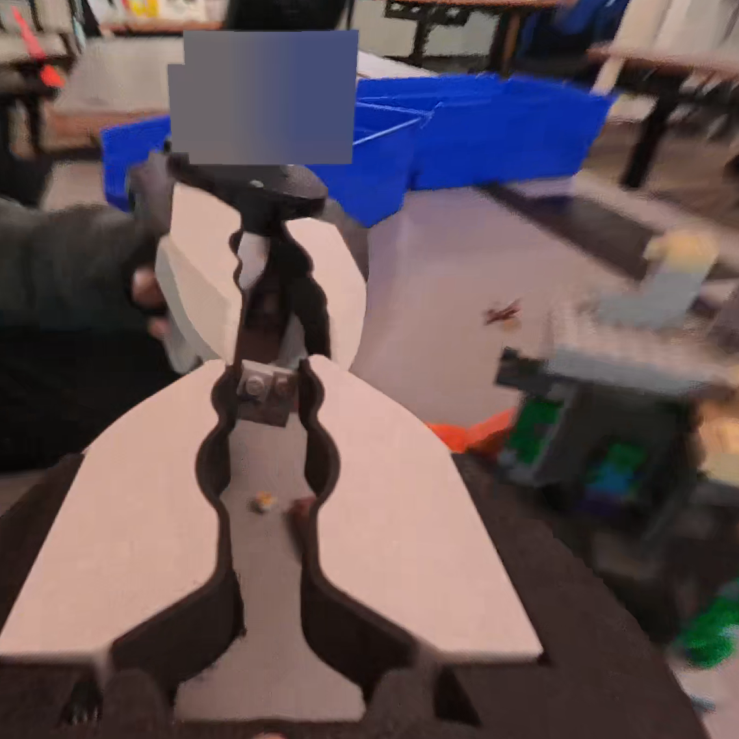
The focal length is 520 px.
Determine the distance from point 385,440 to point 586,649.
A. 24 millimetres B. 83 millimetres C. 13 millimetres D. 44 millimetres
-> D. 44 millimetres
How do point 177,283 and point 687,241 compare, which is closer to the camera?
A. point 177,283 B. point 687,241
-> A. point 177,283
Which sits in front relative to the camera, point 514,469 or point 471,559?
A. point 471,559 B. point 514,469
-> A. point 471,559
